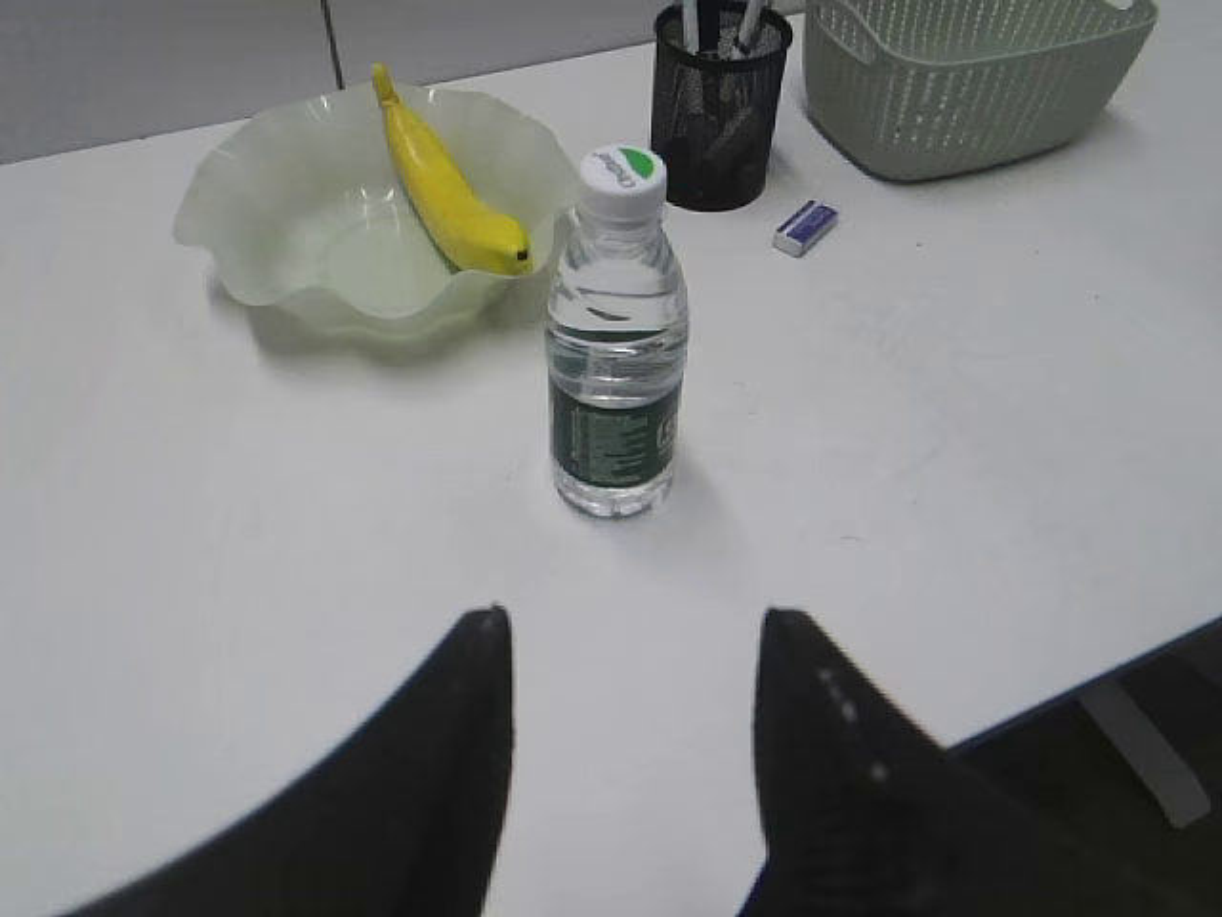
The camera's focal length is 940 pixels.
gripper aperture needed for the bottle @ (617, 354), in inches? 2.2 inches or so.
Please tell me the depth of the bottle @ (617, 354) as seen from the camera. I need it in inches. About 14.0 inches.
